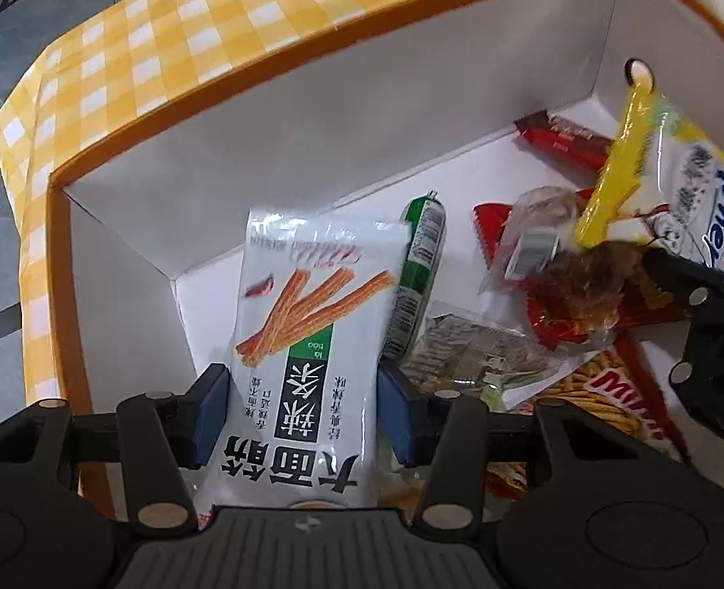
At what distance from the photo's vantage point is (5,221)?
867 millimetres

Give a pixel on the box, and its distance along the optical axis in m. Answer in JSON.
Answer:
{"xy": [318, 93], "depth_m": 0.188}

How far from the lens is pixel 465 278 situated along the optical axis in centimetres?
24.2

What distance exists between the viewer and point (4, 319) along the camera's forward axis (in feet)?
2.524

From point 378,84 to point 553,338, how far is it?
0.133 m

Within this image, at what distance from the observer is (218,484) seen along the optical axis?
13.9 centimetres

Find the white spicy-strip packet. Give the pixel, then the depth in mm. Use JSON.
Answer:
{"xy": [315, 320], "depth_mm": 153}

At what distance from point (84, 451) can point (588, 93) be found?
0.310 metres

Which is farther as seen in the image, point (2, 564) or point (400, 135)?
point (400, 135)

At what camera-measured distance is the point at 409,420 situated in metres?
0.113

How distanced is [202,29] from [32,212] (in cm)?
21.0

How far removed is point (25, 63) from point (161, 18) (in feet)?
4.054

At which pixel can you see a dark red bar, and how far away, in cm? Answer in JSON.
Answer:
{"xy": [562, 138], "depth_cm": 23.8}

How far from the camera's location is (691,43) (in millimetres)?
165

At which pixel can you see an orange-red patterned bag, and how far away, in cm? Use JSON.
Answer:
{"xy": [610, 398], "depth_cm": 17.5}

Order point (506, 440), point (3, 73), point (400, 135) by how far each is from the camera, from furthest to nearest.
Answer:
point (3, 73) > point (400, 135) > point (506, 440)

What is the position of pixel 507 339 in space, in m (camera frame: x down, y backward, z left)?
(0.019, -0.192, -0.060)

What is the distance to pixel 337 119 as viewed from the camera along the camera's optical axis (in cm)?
20.6

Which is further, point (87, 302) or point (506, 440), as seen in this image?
point (87, 302)

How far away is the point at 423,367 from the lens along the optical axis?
18.4cm

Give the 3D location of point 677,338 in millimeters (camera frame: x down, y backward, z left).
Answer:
(24, -202, -156)
